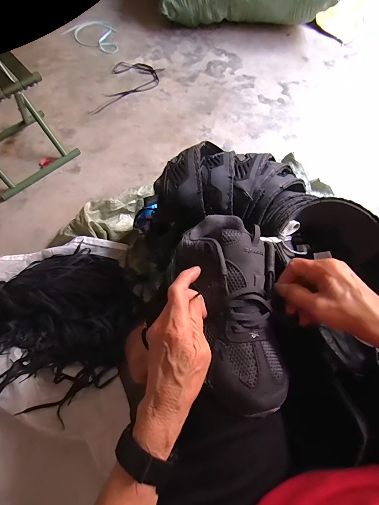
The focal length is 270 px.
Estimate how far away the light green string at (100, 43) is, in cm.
123.1
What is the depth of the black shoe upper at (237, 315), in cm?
31.7
